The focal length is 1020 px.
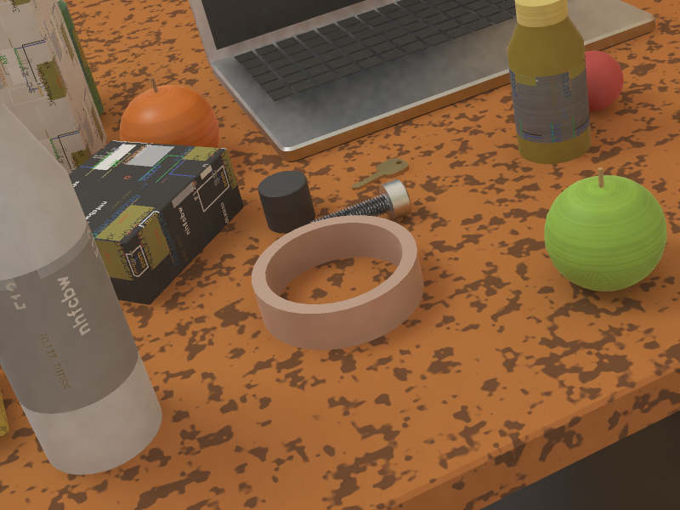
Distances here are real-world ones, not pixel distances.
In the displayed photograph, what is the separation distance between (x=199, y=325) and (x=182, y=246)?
0.220 feet

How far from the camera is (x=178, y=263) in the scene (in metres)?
0.616

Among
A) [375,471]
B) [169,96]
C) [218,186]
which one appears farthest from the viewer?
[169,96]

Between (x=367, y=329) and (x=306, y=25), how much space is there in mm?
430

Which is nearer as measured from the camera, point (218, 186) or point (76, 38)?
point (218, 186)

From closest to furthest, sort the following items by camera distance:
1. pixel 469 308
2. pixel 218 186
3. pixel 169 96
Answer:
pixel 469 308 < pixel 218 186 < pixel 169 96

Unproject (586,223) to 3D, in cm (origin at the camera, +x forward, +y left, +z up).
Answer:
(49.4, -11.9, 1.5)

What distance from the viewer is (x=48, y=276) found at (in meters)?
0.431

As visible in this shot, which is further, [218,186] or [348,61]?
[348,61]

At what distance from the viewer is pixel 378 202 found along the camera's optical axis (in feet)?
2.011

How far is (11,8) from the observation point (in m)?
0.656

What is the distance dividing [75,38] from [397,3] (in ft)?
0.912

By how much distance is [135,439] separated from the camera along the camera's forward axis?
1.605 ft

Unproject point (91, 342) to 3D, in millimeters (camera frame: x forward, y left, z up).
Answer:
(455, 111, -39)

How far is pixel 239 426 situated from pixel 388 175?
0.231 meters

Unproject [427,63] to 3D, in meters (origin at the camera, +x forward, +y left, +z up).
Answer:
(0.775, -0.066, 0.145)

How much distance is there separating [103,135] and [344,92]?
192 mm

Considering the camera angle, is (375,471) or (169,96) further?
(169,96)

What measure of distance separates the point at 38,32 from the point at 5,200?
11.40 inches

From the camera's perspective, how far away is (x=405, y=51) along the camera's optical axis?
2.632ft

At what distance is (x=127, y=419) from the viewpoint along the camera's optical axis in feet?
1.583

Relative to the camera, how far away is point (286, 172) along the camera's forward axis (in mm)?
642

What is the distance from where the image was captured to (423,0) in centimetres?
88.5
